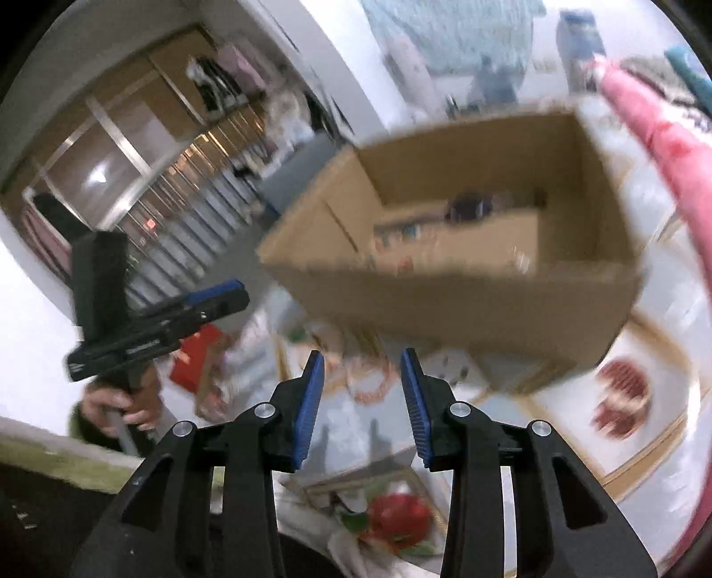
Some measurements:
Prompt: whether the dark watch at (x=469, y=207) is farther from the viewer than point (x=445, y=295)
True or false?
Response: True.

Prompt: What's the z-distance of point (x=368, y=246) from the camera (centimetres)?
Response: 36.7 centimetres.

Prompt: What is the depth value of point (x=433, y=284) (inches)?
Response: 5.8 inches.

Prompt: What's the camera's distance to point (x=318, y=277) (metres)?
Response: 0.204 metres.

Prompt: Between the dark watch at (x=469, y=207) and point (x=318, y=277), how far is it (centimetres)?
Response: 20.0 centimetres.

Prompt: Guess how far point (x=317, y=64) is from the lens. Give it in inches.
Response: 54.4 inches.

